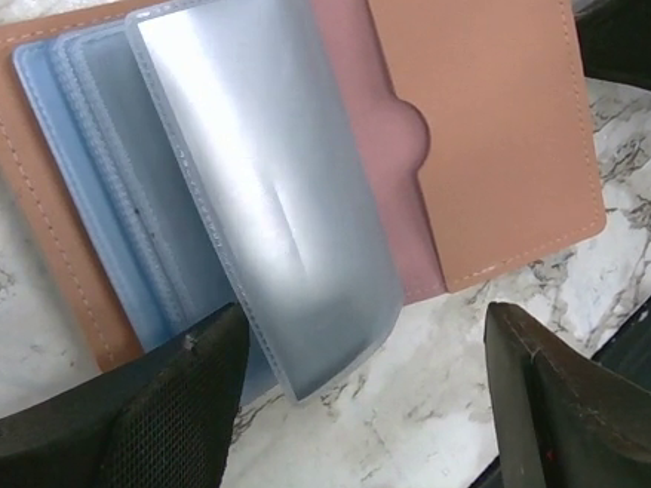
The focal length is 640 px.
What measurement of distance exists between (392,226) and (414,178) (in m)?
0.015

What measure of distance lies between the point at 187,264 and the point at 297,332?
31mm

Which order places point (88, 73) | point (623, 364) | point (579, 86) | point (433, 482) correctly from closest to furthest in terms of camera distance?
1. point (88, 73)
2. point (579, 86)
3. point (433, 482)
4. point (623, 364)

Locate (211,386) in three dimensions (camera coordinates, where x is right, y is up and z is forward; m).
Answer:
(-0.020, -0.026, 0.121)

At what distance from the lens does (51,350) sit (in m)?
0.159

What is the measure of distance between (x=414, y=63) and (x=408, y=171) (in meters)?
0.030

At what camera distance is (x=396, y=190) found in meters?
0.186

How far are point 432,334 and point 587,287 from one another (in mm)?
80

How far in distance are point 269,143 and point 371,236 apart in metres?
0.040

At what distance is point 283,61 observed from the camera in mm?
154

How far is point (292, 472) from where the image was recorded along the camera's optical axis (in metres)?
0.194

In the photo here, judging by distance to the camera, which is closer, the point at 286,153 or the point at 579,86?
the point at 286,153

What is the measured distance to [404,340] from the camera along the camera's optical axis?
0.208 metres

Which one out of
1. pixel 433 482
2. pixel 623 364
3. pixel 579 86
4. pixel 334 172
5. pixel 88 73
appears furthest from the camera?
pixel 623 364

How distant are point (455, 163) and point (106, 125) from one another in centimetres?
9.4

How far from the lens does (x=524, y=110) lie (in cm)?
18.3

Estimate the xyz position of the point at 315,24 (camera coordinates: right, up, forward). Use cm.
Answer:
(-0.2, 5.7, 16.7)

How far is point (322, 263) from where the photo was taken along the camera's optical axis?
160mm

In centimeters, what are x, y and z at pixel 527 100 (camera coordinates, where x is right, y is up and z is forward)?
(5.9, 4.2, 18.2)

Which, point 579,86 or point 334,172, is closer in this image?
point 334,172

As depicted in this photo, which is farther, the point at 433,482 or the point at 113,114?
the point at 433,482

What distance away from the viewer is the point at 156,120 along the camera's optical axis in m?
0.149

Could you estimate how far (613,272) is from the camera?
0.841 feet
